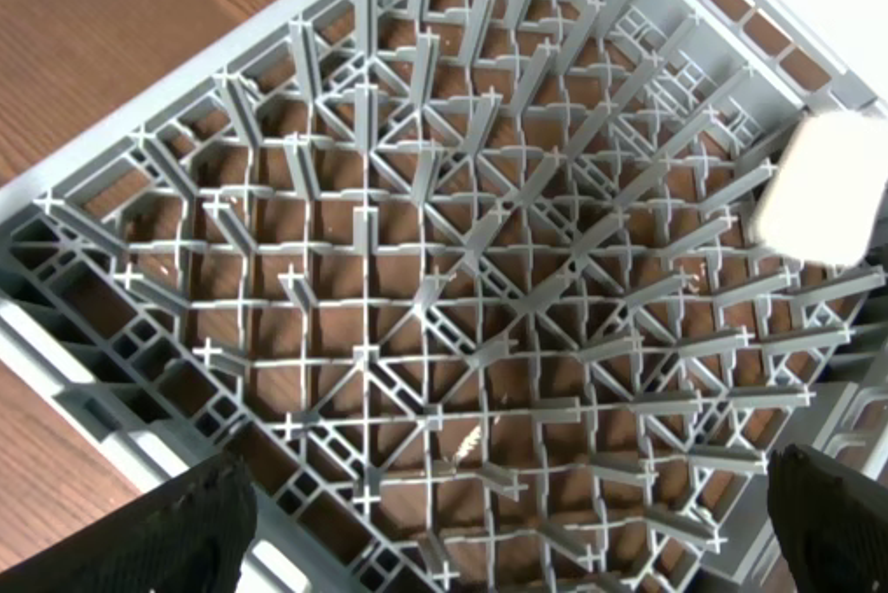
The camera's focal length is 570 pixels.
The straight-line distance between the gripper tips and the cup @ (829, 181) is 0.363 metres.
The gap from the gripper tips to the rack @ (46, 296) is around 0.362 metres.
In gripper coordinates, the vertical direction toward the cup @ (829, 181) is down.
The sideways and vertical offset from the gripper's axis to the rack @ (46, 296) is 0.272 metres to the left and 0.084 metres down.
